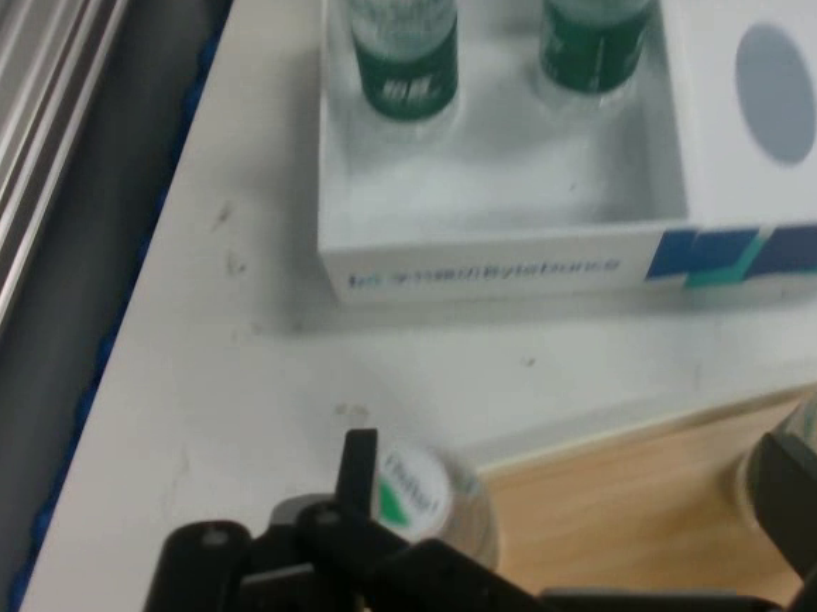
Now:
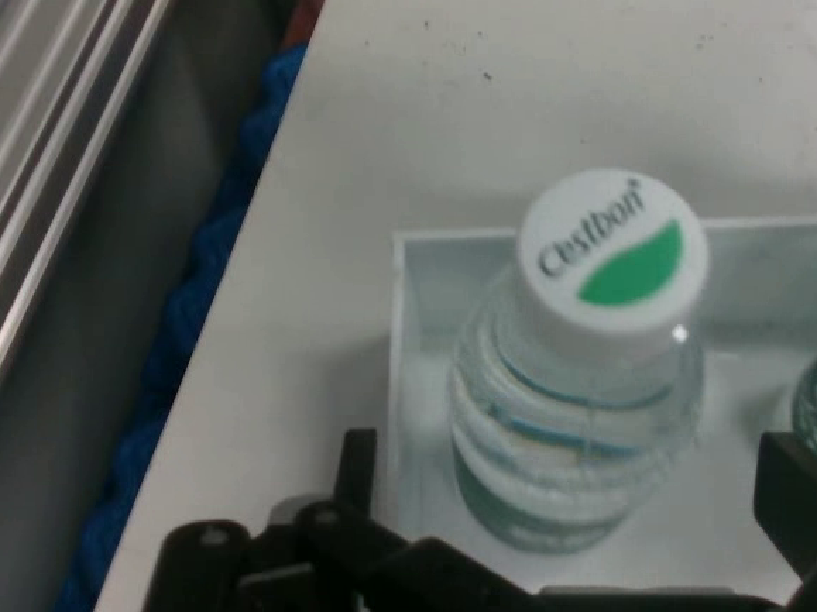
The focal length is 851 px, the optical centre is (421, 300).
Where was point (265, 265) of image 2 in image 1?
[243, 13]
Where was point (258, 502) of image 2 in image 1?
[246, 137]
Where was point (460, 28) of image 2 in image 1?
out of view
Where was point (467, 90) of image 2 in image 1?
out of view
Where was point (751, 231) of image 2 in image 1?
out of view
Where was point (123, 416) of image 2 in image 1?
[148, 184]
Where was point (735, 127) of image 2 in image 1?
out of view
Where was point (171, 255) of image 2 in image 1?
[174, 72]
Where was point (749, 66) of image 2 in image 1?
out of view
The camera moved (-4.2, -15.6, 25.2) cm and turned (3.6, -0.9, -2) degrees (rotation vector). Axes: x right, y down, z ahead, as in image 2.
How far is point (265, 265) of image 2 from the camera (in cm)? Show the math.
Same point in image 1: (243, 13)
Lens distortion: small
With the camera's turn undone = (243, 13) rotated by (-3.6, 0.9, 2) degrees = (269, 67)
Disparity in y = 67 - 265 = -198 px
Pixels from centre = 67 - 300 = -233 px
Depth = (focal length · move down - pixels from centre · move ahead) / disparity = (851 · (-15.6) - (-233) · 25.2) / (-198) = (-13275.6 - (-5871.6)) / (-198) = -7404 / (-198) = 37.4 cm
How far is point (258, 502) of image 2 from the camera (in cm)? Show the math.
Same point in image 1: (246, 137)
Lens distortion: small
With the camera's turn undone = (246, 137) rotated by (-3.6, 0.9, 2) degrees = (266, 187)
Disparity in y = 187 - 502 = -315 px
Pixels from centre = 187 - 300 = -113 px
Depth = (focal length · move down - pixels from centre · move ahead) / disparity = (851 · (-15.6) - (-113) · 25.2) / (-315) = (-13275.6 - (-2847.6)) / (-315) = -10428 / (-315) = 33.1 cm
